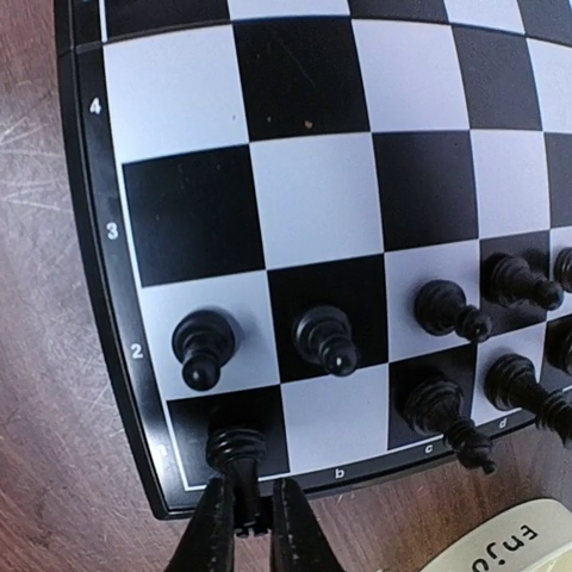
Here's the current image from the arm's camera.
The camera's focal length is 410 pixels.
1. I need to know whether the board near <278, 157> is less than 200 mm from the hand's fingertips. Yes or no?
yes
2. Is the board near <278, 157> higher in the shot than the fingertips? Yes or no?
yes
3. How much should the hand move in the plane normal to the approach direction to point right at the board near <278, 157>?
6 mm right and 77 mm up
